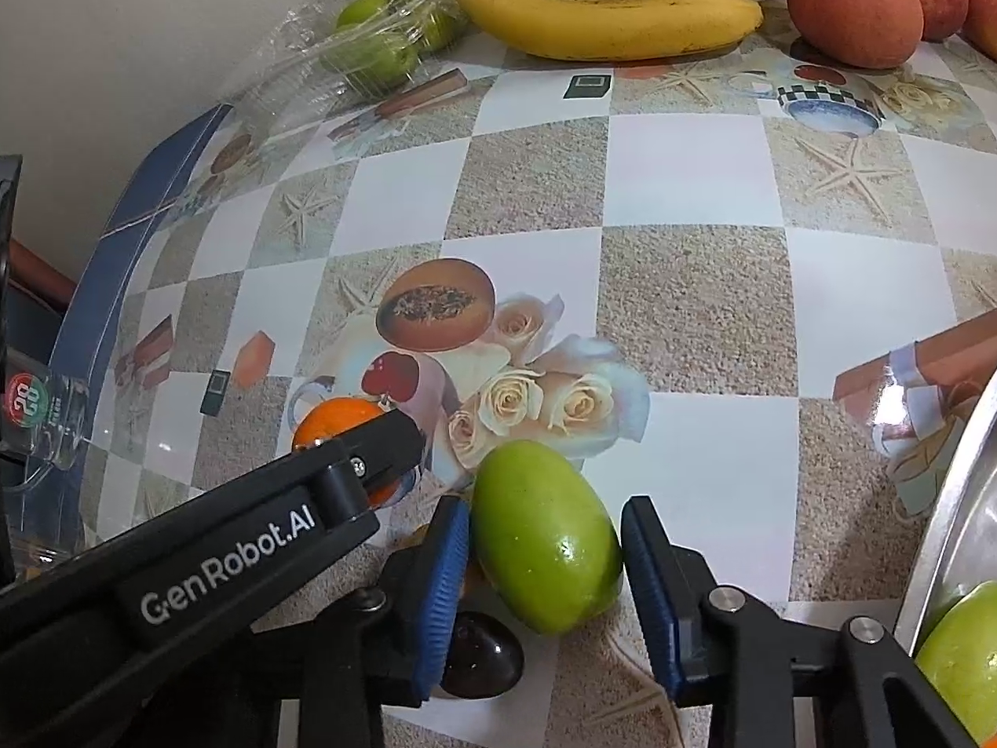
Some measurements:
Input: width of the green oval fruit? In centimeters, please. Tell me briefly.
Output: Looks like 3.4 centimetres.
Input: Along the viewing direction, how far away is the green oval fruit? In centimeters, please. Tell me briefly.
Output: I'd say 10.8 centimetres.
Input: How long would a straight line from the dark plum @ (x=480, y=655) to the green oval fruit @ (x=547, y=538) be? In centimeters, please. Tell me briefly.
Output: I'd say 4.3 centimetres.
